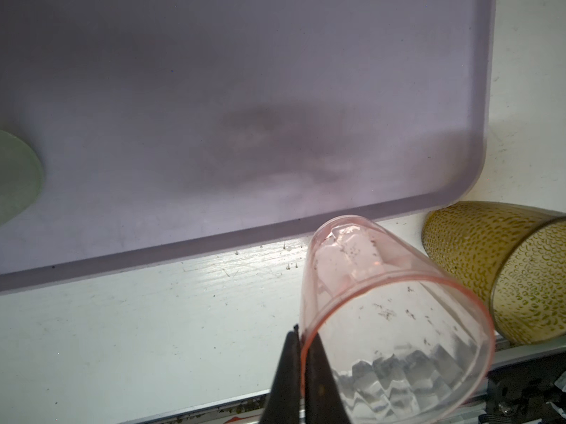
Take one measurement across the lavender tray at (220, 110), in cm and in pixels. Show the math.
Physical size ≈ 29.9 cm
Edges: (32, 147), (485, 147)
Size in the image = 485 − 32 = 453 px
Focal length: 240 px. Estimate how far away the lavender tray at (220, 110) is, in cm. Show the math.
Depth = focal length × physical size ÷ size in the image = 240 × 29.9 ÷ 453 = 15.8 cm
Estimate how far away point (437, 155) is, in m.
0.18
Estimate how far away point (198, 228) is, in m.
0.17
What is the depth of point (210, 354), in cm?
20.3
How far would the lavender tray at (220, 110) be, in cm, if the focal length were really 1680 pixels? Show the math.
Depth = focal length × physical size ÷ size in the image = 1680 × 29.9 ÷ 453 = 110.9 cm
